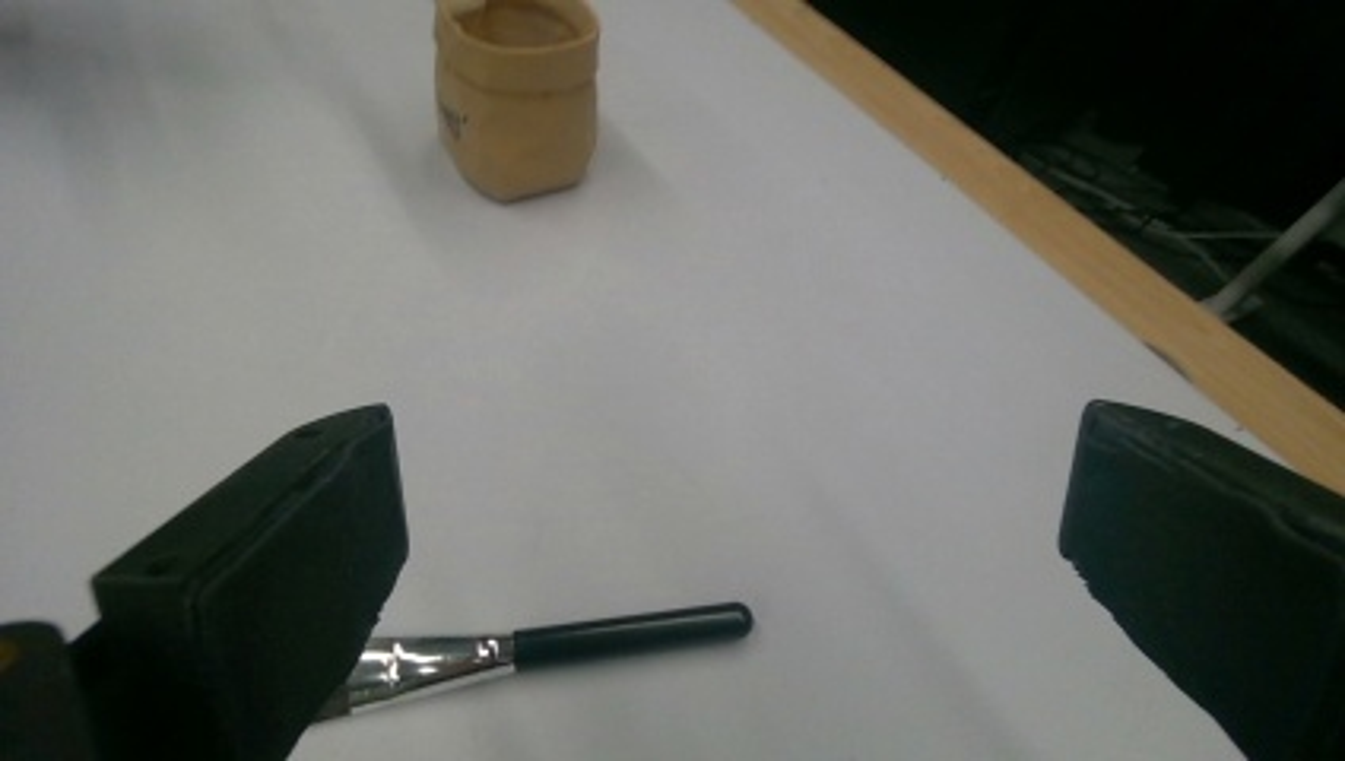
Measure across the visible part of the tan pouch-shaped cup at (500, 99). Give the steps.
Physical size ≈ 7.0 cm
Edges: (439, 99), (594, 99)
Apparent size = 594 - 439 = 155 px
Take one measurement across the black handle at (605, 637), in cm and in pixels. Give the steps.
Physical size ≈ 7.1 cm
Edges: (516, 651), (748, 616)
Apparent size = √((748 - 516)² + (651 - 616)²) = 235 px
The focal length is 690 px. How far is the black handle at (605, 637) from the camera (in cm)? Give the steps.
Depth = focal length × physical size / apparent size = 690 × 7.1 / 235 = 20.8 cm
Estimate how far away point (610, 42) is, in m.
0.455
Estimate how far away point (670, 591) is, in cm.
22.7
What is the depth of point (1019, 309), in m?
0.349
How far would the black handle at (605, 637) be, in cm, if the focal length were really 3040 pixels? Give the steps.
Depth = focal length × physical size / apparent size = 3040 × 7.1 / 235 = 91.8 cm
